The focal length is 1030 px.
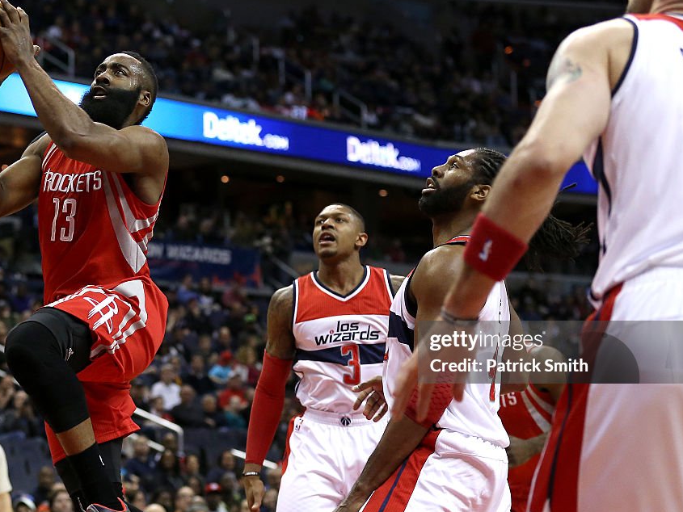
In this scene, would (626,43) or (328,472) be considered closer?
(626,43)

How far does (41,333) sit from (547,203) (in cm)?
246

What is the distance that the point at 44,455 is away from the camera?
11.9m

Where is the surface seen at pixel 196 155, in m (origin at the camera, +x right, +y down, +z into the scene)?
(-3.27, -2.26, 23.12)

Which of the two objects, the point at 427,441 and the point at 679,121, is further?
the point at 427,441

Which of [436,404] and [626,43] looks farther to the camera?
[436,404]

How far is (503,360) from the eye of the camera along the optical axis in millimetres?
4669

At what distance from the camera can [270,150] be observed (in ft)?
74.3

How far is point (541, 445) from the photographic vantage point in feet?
17.3

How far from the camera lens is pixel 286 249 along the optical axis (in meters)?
22.7

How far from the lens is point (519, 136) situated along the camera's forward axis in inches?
1058

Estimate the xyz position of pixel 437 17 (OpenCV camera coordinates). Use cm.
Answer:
(295, -732, 3156)

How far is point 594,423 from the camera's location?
246 cm

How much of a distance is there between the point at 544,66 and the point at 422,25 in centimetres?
391

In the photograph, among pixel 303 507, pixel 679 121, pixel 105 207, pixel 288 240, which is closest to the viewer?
pixel 679 121

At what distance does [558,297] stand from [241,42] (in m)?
10.2

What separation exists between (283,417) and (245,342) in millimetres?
2346

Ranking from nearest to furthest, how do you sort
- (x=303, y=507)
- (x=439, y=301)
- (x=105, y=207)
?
(x=439, y=301) < (x=105, y=207) < (x=303, y=507)

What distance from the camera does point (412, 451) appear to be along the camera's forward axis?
4.00m

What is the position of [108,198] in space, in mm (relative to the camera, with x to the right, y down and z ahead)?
(-1071, -266, 4727)

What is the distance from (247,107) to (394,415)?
2034 centimetres

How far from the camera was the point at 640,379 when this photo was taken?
2424 mm

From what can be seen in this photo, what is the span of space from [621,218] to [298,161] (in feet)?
68.4
